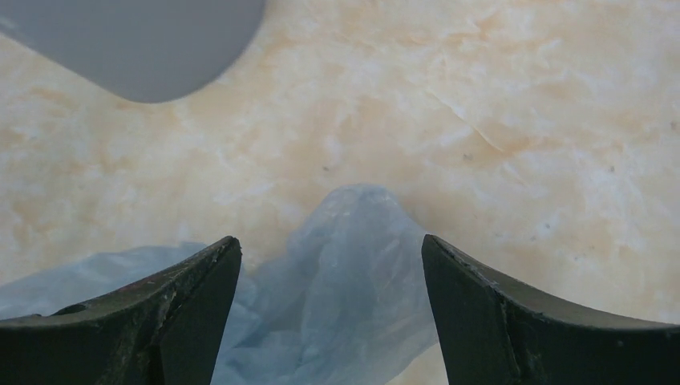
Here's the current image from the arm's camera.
The distance from the fingertips to the trash bag @ <331, 321> is 10.0 cm.
